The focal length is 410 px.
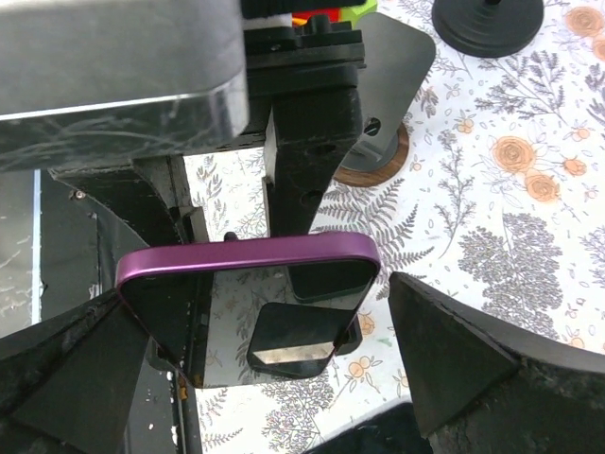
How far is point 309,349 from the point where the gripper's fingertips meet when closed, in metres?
0.035

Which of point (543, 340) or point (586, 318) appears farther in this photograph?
point (586, 318)

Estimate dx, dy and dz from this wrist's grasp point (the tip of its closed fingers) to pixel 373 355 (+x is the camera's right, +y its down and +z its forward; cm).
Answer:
(7.2, 9.0, 20.5)

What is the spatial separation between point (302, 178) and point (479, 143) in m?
0.345

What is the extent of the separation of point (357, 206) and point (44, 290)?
31.1cm

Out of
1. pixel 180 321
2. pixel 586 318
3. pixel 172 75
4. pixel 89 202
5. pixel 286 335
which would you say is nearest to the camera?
pixel 172 75

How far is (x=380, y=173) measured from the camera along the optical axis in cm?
40.0

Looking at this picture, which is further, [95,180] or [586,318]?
[586,318]

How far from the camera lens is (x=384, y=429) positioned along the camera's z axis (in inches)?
12.95

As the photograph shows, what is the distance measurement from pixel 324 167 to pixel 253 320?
0.052 meters

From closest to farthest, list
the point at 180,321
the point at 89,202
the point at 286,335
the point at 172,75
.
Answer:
the point at 172,75, the point at 180,321, the point at 286,335, the point at 89,202

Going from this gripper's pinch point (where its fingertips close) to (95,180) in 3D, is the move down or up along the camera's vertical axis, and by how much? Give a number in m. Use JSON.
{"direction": "up", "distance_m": 0.032}

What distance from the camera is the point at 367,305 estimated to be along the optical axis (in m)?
0.367

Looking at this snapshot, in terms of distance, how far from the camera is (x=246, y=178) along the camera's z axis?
40.8 centimetres

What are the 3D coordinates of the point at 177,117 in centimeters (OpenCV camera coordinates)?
(-1.6, -1.3, 5.0)

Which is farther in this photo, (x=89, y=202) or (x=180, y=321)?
(x=89, y=202)

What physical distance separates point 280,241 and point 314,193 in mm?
37

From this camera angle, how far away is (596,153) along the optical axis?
0.409 m

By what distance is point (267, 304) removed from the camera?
0.393 ft

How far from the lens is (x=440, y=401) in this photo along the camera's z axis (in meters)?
0.106

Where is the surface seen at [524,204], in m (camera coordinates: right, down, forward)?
(0.205, -0.020, 0.394)

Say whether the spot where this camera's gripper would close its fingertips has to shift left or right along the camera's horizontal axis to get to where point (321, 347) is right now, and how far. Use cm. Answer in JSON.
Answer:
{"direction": "right", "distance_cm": 1.9}

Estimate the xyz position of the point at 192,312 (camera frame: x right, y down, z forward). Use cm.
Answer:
(-3.2, 2.5, 11.8)

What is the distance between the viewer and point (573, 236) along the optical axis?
38.3 cm

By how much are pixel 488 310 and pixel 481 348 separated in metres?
0.308

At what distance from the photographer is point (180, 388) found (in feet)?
1.149

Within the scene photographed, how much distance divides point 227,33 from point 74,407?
0.279ft
